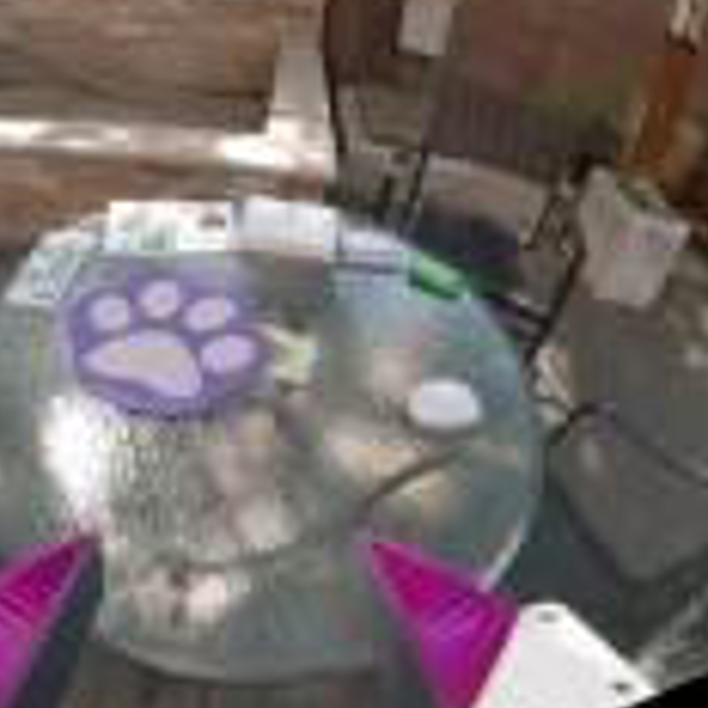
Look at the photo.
Prompt: What is the distance between the camera and the small white mouse located at (448, 399)? Give it in feet. Roughly is fine.
Response: 2 ft.

Prompt: Estimate how far from the lens the spot at pixel (491, 198) is. Give it in feet. Roughly is fine.
Response: 9 ft.

Prompt: Find the distance between the spot at pixel (277, 167) and the camera. Give it in feet. Roughly is fine.
Response: 5 ft.

Prompt: I'd like the distance from the camera to the spot at pixel (271, 51). Give it in feet. Roughly is fine.
Response: 10 ft.

